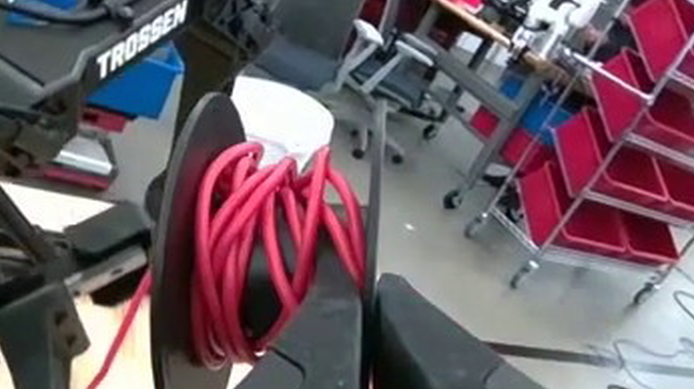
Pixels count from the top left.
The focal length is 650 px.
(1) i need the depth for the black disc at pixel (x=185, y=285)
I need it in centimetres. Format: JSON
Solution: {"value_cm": 11.7}
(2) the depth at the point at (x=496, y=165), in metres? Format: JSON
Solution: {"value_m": 3.928}
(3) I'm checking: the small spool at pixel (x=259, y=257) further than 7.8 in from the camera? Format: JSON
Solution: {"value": false}
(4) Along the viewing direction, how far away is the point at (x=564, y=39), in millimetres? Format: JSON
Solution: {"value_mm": 3530}
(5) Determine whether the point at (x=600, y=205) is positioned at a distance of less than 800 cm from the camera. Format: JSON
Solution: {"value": true}
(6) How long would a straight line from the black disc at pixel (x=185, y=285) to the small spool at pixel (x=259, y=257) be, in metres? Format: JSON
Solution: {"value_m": 0.014}
